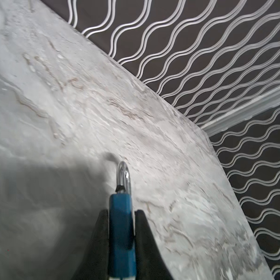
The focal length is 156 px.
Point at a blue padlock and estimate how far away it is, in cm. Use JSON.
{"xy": [120, 225], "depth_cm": 7.9}
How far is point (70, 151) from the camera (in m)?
0.122
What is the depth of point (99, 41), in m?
0.274
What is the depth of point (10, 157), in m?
0.091
